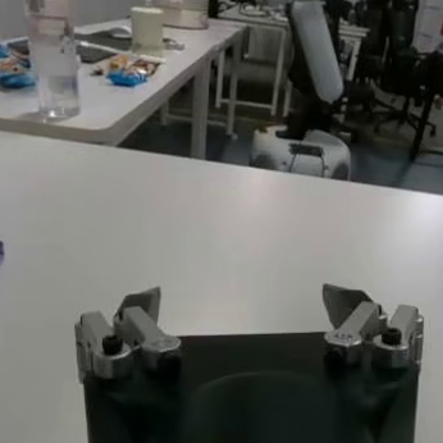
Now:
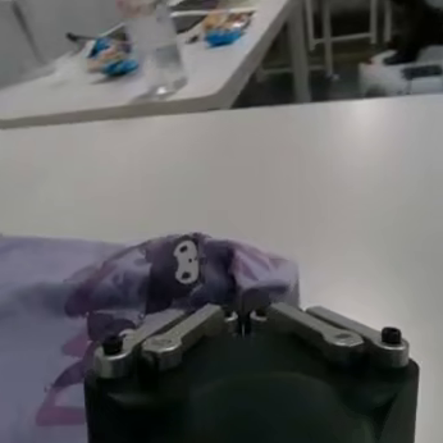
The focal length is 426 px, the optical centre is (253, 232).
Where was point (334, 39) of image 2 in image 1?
[238, 102]
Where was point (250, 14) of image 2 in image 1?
[156, 65]
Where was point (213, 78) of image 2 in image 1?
[106, 115]
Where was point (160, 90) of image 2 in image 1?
[51, 113]
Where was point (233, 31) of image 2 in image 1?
[136, 76]
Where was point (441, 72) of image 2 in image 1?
[321, 154]
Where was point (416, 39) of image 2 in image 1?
[305, 121]
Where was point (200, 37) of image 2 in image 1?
[104, 73]
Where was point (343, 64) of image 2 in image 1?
[242, 127]
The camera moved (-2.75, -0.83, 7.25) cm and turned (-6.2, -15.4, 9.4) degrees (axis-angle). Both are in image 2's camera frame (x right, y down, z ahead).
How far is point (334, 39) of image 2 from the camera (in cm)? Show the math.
In image 1: (238, 102)
Lens distortion: small
With the camera's turn undone = (238, 102) rotated by (6.2, 15.4, -9.4) degrees = (329, 41)
Disparity in x = 329 - 334 = -5 px, too small to triangulate
Depth by eye ~ 355.4 cm
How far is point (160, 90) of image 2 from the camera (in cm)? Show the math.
In image 1: (51, 113)
Lens distortion: small
With the camera's turn undone = (51, 113) rotated by (6.2, 15.4, -9.4) degrees = (155, 99)
Disparity in y = 99 - 90 = 9 px, too small to triangulate
Depth by eye ~ 68.8 cm
